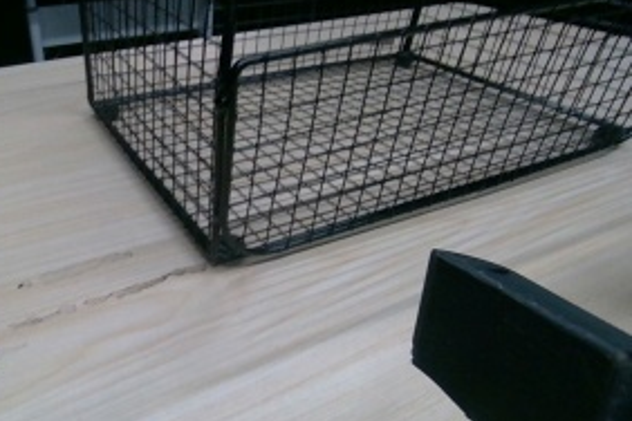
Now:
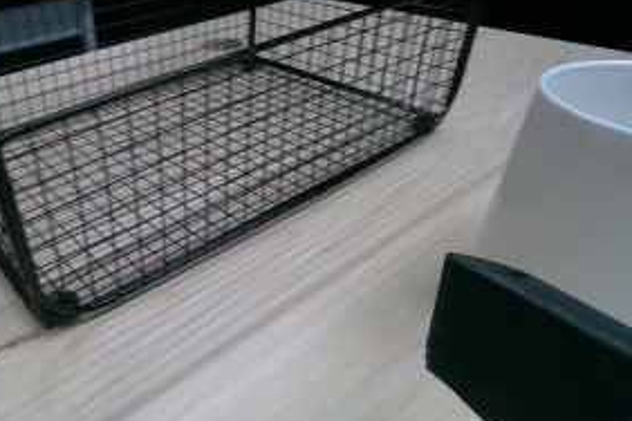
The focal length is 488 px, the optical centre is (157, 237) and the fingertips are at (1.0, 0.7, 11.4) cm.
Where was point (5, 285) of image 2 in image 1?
[173, 221]
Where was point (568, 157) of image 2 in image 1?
out of view
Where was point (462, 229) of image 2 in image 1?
out of view
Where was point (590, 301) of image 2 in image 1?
out of view
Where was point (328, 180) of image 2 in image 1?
[500, 175]
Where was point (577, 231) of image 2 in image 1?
out of view
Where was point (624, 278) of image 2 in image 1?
out of view
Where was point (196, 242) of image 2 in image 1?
[361, 211]
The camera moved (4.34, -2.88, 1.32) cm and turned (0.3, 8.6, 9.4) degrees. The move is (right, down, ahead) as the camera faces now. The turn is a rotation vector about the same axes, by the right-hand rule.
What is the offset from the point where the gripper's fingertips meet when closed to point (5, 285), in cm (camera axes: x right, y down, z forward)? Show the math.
In image 1: (173, 221)
Lens distortion: small
Corrected for the turn = (173, 221) rotated by (-0.3, -8.6, -9.4) degrees = (97, 227)
Parallax in x = 97 − 5 = 92 px
Pixels from centre = 97 − 157 = -60 px
Depth = (focal length × move right − pixels from centre × move ahead) / parallax = (488 × 4.34 − (-60) × 1.32) / 92 = (2117.92 − (-79.2)) / 92 = 2197.12 / 92 = 23.9 cm
Right of the camera = (x − centre x) × depth / focal length = (5 − 157) × 23.9 / 488 = -7.4 cm
Down from the camera = (y − centre y) × depth / focal length = (285 − 237) × 23.9 / 488 = 2.4 cm
From the fingertips = (right, down, depth) − fingertips = (-7.4, 2.4, 23.9) − (1.0, 0.7, 11.4) = (-8.4, 1.7, 12.5) cm
Would the fingertips close on that exact spot? no
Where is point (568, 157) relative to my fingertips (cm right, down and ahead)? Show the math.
In image 1: out of view, so can't triangulate
Depth ≈ 14.7 cm
Right of the camera = (x − centre x) × depth / focal length = (568 − 157) × 14.7 / 488 = 12.4 cm
Down from the camera = (y − centre y) × depth / focal length = (157 − 237) × 14.7 / 488 = -2.4 cm
From the fingertips = (right, down, depth) − fingertips = (12.4, -2.4, 14.7) − (1.0, 0.7, 11.4) = (11.4, -3.1, 3.3) cm
Would the fingertips close on that exact spot? no
